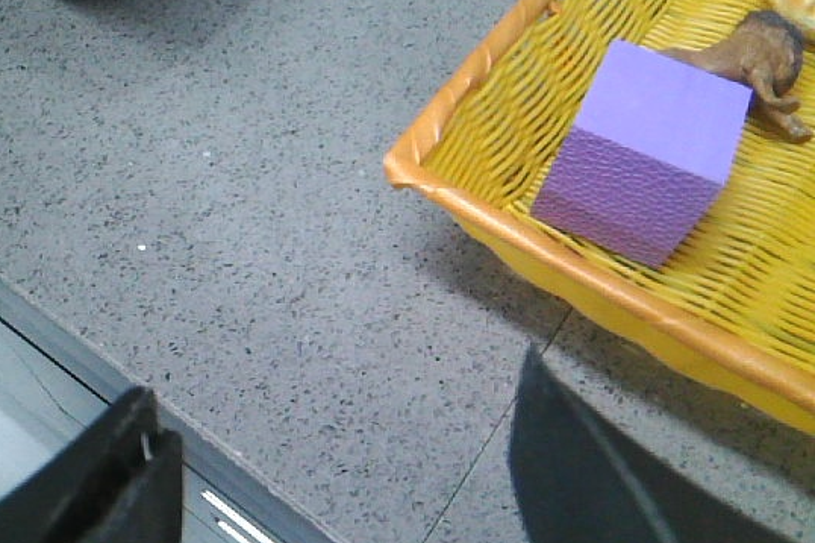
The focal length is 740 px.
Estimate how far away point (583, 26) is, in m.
0.382
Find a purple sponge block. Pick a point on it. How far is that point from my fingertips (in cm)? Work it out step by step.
Where the fingertips would meet: pixel (344, 436), depth: about 11.7 cm
Purple sponge block: pixel (641, 166), depth: about 28.9 cm
Ahead = object depth - fingertip depth = 28.9 - 11.7 = 17.2 cm
Right of the fingertips: about 11.9 cm
Down from the fingertips: about -5.7 cm
Distance = sqrt(ahead^2 + right^2 + down^2) = sqrt(17.2^2 + 11.9^2 + (-5.7)^2) = 21.7 cm
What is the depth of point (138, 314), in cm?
33.1
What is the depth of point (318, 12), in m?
0.449
